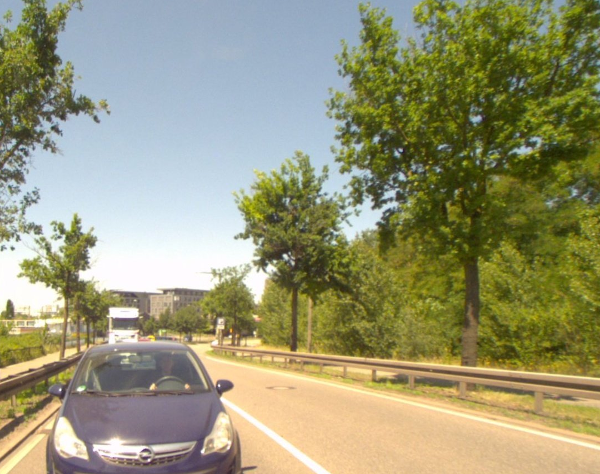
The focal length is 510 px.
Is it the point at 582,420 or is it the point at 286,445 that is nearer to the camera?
the point at 286,445

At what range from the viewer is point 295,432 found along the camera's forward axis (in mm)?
8262

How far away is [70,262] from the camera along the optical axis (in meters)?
20.8

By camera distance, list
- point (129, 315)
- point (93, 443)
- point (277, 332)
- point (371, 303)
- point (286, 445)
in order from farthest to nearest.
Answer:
point (277, 332), point (129, 315), point (371, 303), point (286, 445), point (93, 443)

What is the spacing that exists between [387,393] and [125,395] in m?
8.97

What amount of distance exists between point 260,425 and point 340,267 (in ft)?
49.2

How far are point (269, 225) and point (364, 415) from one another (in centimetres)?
1482

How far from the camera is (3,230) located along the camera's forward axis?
32.6 feet

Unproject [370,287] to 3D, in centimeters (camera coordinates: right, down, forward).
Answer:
(351, 289, 3004)

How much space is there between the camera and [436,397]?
1251 cm

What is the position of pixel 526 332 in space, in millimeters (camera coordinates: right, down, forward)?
(8419, 3947, 22706)

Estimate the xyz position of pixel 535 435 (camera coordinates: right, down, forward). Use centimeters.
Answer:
(334, 299, 831)

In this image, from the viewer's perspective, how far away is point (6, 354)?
22187 millimetres

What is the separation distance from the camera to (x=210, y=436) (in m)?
4.08

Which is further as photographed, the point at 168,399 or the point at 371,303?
the point at 371,303

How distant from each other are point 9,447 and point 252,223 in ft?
62.1

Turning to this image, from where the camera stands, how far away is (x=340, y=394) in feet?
44.0

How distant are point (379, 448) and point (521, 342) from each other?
17.4 metres

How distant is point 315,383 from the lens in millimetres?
16285

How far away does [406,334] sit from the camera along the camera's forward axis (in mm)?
28899

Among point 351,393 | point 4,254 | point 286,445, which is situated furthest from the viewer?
point 351,393

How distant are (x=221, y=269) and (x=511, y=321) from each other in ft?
59.0

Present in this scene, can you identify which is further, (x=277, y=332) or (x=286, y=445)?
(x=277, y=332)
